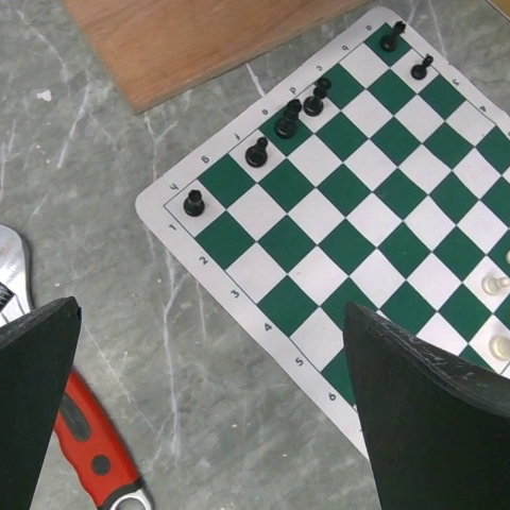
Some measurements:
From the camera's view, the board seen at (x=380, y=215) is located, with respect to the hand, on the right.
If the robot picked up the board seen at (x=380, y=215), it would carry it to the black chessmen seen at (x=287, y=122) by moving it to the left in the frame.
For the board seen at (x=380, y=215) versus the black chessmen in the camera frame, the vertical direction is down.
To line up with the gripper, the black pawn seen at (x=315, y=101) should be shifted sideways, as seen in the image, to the left.
